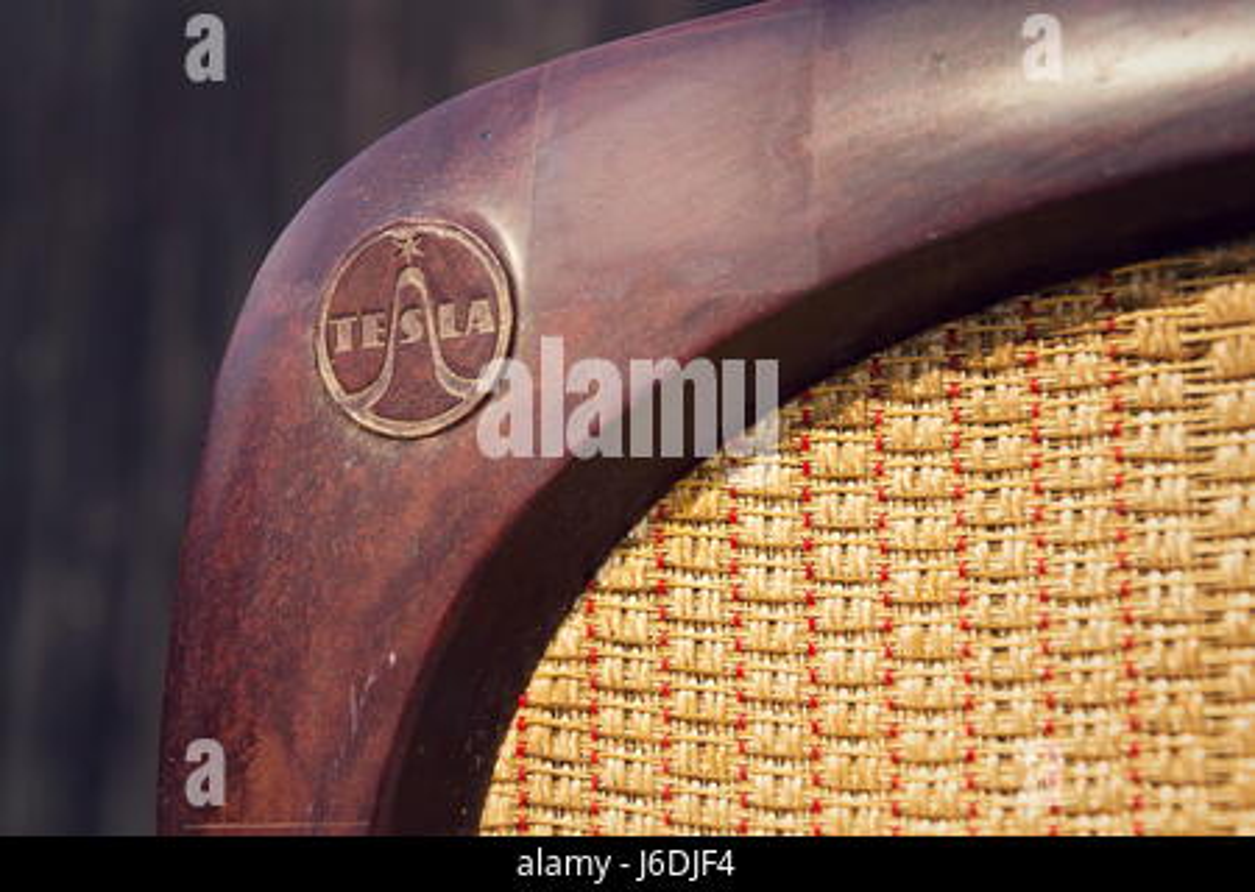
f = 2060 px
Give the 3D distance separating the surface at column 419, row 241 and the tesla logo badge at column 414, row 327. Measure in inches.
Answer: 0.4 inches
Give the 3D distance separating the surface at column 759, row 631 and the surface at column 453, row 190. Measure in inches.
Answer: 2.1 inches
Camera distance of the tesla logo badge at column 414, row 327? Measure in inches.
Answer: 8.1 inches
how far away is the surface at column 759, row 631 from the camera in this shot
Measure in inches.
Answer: 7.9 inches
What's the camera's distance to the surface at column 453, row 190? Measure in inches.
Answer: 8.3 inches
